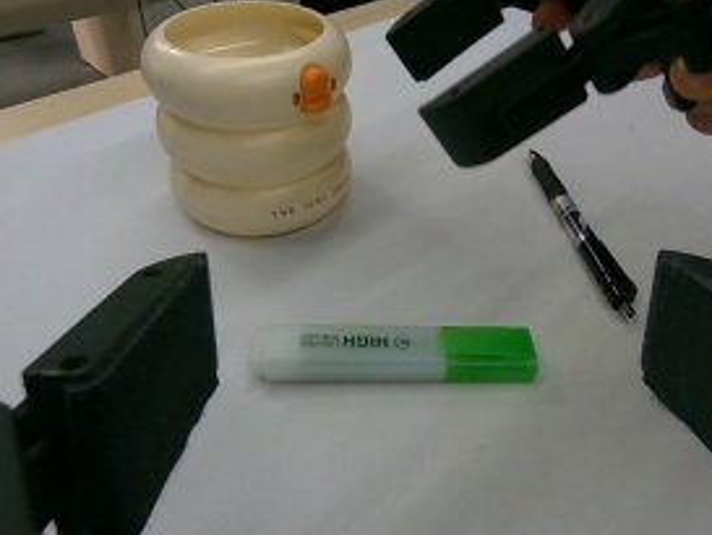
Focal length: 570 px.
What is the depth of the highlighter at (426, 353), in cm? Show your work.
Actual span ~ 11.9 cm
Edge pixels: (251, 351), (535, 355)
Span in the image = sqrt((535 - 251)**2 + (355 - 351)**2) = 284 px
Distance = focal length * actual span / span in the image = 570 * 11.9 / 284 = 23.9 cm
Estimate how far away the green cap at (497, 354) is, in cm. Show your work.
Actual span ~ 3.9 cm
Edge pixels: (444, 354), (535, 354)
Span in the image = 535 - 444 = 91 px
Distance = focal length * actual span / span in the image = 570 * 3.9 / 91 = 24.4 cm
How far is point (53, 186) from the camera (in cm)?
33.8
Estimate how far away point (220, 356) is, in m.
0.247
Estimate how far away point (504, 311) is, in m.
0.274
